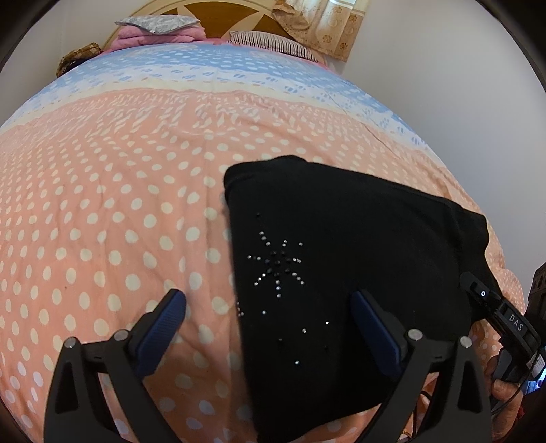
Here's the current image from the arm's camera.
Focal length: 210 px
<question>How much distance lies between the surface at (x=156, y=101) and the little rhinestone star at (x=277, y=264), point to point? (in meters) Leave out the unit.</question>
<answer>0.293</answer>
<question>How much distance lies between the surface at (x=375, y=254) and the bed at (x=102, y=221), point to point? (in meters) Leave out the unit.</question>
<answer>0.181</answer>
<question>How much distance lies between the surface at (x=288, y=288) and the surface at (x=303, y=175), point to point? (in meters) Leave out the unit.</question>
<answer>0.077</answer>
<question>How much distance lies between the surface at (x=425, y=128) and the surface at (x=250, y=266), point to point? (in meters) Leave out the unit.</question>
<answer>1.756</answer>
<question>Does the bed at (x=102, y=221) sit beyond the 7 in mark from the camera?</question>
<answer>no</answer>
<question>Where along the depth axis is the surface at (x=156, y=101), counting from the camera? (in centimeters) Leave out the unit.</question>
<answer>22.9</answer>
